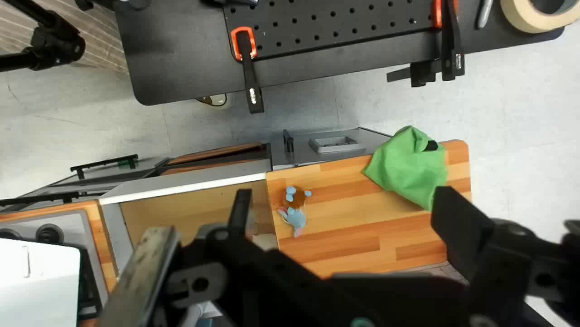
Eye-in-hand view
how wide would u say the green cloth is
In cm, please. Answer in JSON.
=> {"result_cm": 13.1}
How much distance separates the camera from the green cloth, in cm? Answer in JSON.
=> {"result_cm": 59.7}
